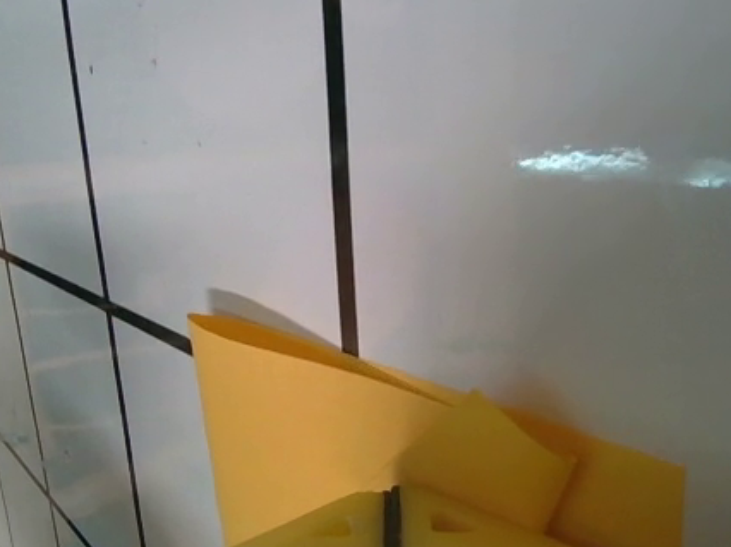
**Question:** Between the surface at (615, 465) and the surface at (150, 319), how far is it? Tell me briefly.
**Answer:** Around 0.116 m.

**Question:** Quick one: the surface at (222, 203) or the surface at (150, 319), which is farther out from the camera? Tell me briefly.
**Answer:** The surface at (150, 319) sits farther back.

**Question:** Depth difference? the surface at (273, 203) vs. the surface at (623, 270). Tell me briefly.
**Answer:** The gap is 0.044 m.

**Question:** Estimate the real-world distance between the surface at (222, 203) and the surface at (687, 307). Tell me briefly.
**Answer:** approx 0.083 m

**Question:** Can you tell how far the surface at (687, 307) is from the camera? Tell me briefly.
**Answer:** Close to 0.060 m.

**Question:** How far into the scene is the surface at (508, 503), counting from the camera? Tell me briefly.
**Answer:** Estimated at 0.080 m.

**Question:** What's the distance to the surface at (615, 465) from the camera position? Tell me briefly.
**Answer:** Looks like 0.069 m.

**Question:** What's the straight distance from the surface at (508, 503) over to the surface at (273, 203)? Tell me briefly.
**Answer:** Straight line: 0.057 m.

